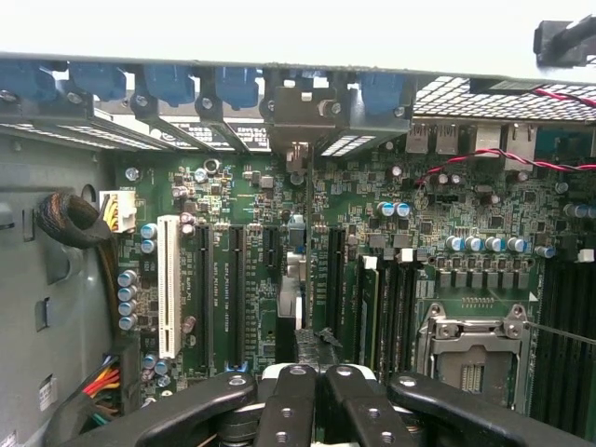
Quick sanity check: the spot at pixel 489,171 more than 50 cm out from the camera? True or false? False.
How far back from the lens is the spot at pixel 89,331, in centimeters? ~20.9 cm.
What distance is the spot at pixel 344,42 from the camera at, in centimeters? ~7.5 cm.
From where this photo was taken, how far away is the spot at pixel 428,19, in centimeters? ~7.5 cm.
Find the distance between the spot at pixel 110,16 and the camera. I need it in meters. ~0.072 m.
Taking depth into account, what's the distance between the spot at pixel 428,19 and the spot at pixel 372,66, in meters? ~0.015 m.
